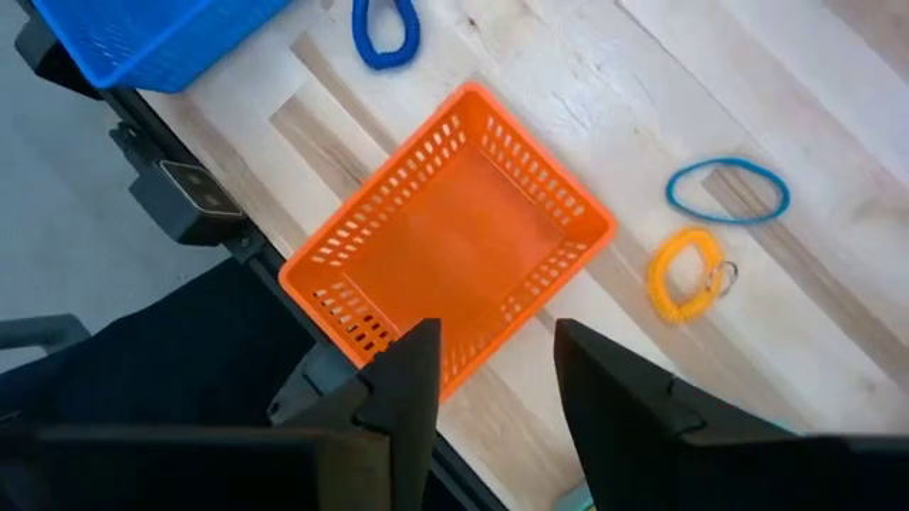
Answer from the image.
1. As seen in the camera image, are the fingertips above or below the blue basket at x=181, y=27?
The fingertips appear below the blue basket at x=181, y=27 in the camera image.
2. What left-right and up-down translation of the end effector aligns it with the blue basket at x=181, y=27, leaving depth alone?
16.7 centimeters to the left and 8.6 centimeters up, then it's aligned.
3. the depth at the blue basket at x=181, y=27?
25.9 centimeters from the camera.
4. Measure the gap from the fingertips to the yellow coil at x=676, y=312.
22.0 centimeters.
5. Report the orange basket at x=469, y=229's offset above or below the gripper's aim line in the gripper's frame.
The TCP, moving up or down in the gripper's own frame to center on the orange basket at x=469, y=229, needs to go 3.3 centimeters down.
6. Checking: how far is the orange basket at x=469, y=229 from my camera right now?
I'd say 30.2 centimeters.
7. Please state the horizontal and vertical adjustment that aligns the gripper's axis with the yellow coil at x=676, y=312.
The in-plane displacement from the gripper axis to the yellow coil at x=676, y=312 amounts to 12.7 centimeters to the right and 7.8 centimeters down.
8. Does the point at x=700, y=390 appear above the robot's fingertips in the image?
No.
